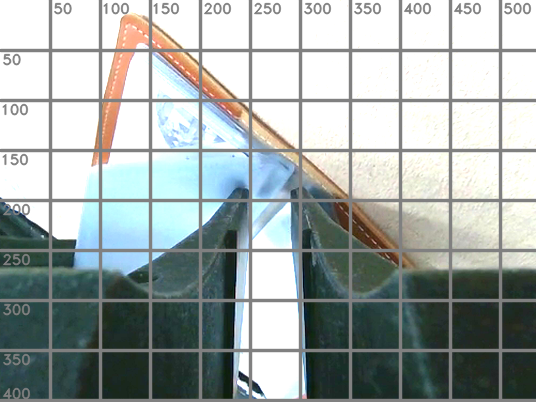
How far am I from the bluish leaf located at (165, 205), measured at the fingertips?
roughly 40 mm
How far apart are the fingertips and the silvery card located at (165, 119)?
roughly 50 mm
